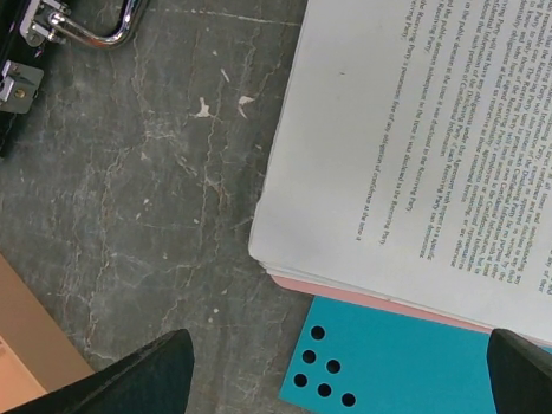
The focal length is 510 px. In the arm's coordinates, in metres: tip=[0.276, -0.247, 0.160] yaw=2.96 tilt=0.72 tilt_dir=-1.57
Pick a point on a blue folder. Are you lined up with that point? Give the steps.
Blue folder: at (388, 369)
Spot straight below the gripper: (381, 268)
Offset right in the image ≈ 0.004 m
Offset up in the image ≈ -0.058 m
Image right, in the arm's axes = (cos(yaw), sin(yaw)) = (cos(2.96), sin(2.96)) = (-0.984, 0.181)
Image up, in the arm's axes = (-sin(yaw), cos(yaw)) = (-0.181, -0.984)
Move = offset right × image right + offset up × image up = 0.004 × (-0.984, 0.181) + (-0.058) × (-0.181, -0.984) = (0.007, 0.058) m
Target = tip + move = (0.276, -0.247) + (0.007, 0.058) = (0.283, -0.189) m
Distance to move = √(0.007² + 0.058²) = 0.058 m
Lined up (within 0.02 m)? 0.058 ≥ 0.02, so no
